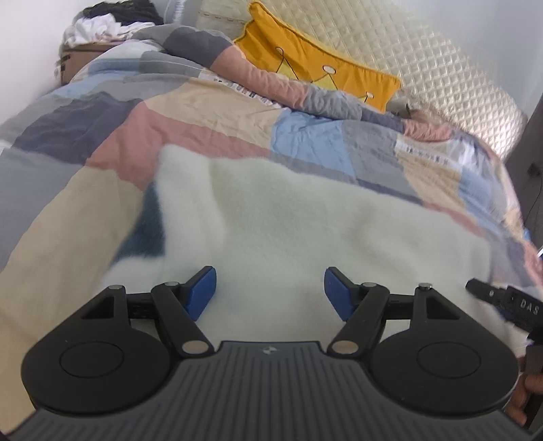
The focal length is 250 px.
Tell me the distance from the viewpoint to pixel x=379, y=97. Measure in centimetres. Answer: Looks like 76.3 centimetres.
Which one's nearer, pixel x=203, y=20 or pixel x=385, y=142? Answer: Pixel x=385, y=142 is the nearer one.
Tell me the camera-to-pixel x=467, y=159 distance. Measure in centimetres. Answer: Its depth is about 68.3 centimetres.
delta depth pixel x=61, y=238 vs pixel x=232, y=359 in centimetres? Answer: Just about 11.7 centimetres.
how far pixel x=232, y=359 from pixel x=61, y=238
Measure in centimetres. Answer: Around 21.7 centimetres.
